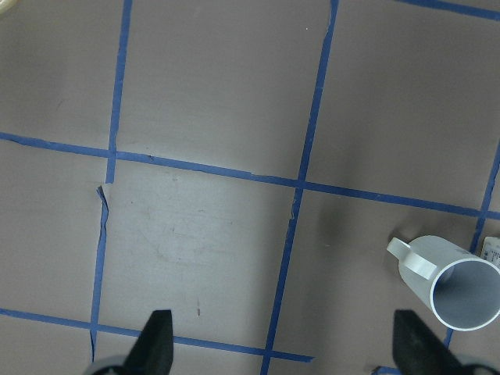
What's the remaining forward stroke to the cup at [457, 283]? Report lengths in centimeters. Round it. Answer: 29cm
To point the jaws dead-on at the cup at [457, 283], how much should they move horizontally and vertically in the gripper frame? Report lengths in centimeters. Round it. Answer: right 24cm, then down 9cm
